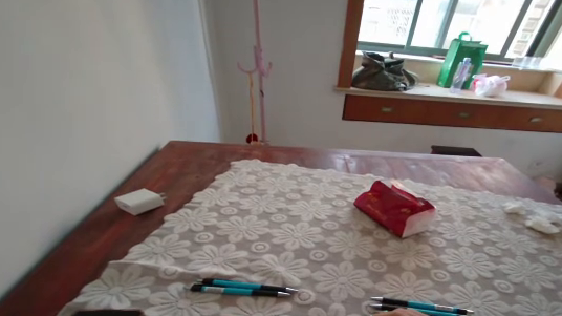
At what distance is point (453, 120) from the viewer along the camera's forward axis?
183.1cm

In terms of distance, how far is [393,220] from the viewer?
0.528 metres

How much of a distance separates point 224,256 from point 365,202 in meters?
0.287

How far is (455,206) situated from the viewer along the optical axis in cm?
62.9

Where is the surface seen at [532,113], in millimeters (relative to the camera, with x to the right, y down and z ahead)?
(1453, -351, 1835)

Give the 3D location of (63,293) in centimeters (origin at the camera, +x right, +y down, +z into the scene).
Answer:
(-28.1, 23.1, 42.4)

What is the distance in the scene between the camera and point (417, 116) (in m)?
1.874

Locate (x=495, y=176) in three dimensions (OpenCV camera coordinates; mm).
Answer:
(578, 55, 815)

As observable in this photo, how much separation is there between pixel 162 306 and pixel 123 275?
0.306 ft

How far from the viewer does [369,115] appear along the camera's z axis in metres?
1.904

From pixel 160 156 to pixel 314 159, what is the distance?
1.221 feet

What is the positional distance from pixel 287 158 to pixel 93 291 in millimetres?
580

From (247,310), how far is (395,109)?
1750mm

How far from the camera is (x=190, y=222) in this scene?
58.0 cm

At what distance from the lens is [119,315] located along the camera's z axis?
14.51 inches

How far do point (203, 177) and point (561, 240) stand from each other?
29.62 inches

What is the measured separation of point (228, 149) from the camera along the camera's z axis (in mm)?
934

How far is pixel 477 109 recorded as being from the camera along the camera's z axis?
6.101 feet
